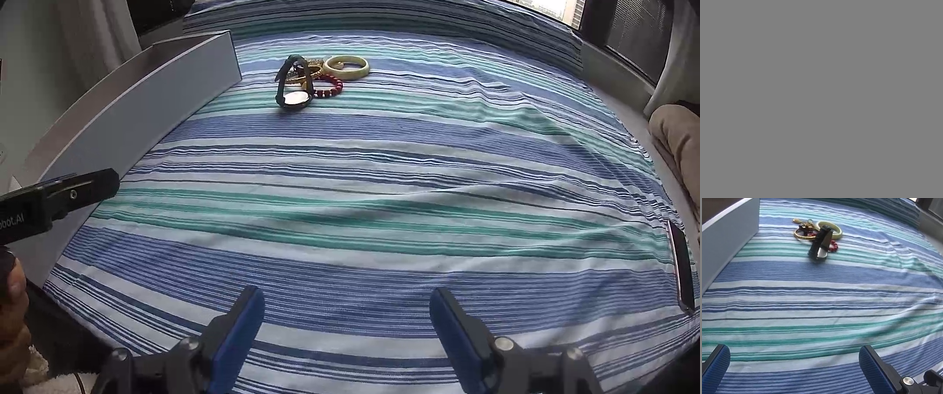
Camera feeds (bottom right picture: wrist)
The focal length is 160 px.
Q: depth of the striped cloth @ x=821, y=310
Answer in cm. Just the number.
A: 25.9
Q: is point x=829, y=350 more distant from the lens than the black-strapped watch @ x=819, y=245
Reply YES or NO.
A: NO
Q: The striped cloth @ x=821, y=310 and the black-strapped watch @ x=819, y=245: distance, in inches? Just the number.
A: 5.2
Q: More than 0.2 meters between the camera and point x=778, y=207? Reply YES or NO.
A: YES
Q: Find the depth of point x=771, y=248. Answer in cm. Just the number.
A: 32.5
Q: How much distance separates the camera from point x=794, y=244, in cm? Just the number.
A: 35.0
